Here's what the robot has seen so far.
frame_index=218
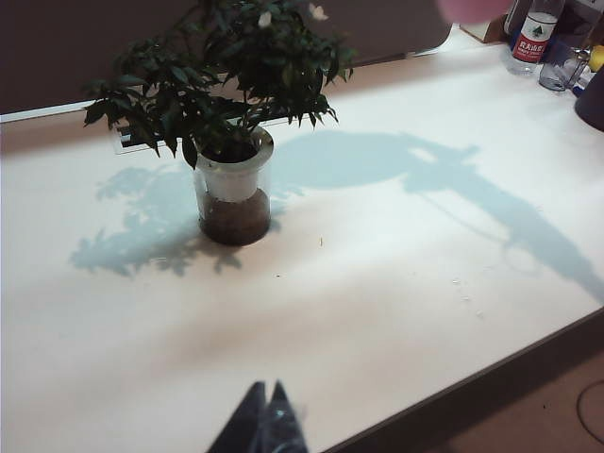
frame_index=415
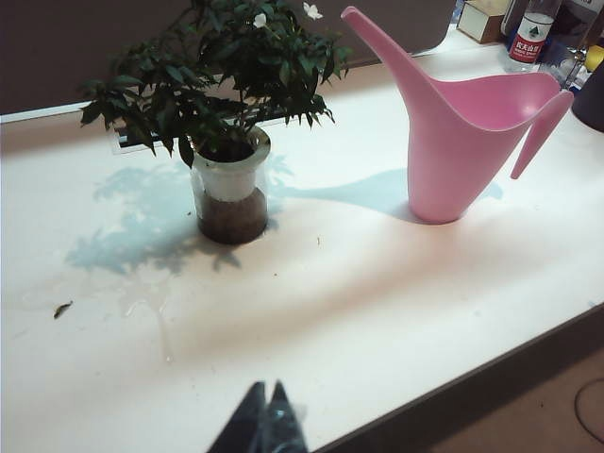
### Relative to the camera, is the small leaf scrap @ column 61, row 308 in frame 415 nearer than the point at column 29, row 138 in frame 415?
Yes.

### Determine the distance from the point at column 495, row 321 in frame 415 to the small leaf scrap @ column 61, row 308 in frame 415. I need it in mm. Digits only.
540

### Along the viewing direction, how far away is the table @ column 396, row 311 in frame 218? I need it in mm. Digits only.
551

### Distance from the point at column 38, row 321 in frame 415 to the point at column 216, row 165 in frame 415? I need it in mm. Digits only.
278

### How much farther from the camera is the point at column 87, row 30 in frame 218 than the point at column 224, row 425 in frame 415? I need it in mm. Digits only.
259

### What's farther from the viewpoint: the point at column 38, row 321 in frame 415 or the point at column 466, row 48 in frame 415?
point at column 466, row 48 in frame 415

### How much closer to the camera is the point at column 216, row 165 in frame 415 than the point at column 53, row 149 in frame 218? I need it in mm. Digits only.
213

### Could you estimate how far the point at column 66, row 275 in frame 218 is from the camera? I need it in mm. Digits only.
552

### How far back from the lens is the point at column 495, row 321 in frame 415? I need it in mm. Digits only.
554

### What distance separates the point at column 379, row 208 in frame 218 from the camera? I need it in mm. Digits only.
684

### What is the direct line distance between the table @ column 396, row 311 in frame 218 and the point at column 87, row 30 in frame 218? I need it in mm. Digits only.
657

